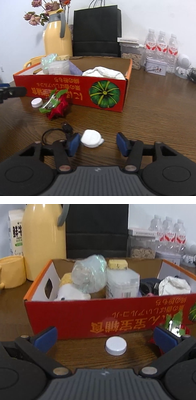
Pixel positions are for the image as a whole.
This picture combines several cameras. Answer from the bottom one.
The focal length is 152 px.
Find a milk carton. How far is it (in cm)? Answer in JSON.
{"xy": [15, 233], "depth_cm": 42.7}
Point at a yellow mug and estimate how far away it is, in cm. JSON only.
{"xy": [7, 275], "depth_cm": 36.0}
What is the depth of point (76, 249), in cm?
54.7
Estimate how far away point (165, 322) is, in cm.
19.9
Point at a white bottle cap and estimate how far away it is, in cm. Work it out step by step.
Pixel: (116, 345)
Edges: (105, 346), (127, 346)
Apparent size = 127 - 105 = 22 px
Physical size ≈ 3.0 cm
Depth = focal length × physical size / apparent size = 152 × 3.0 / 22 = 20.7 cm
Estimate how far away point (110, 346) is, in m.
0.198
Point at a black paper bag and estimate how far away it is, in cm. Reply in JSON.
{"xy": [97, 219], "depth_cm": 51.5}
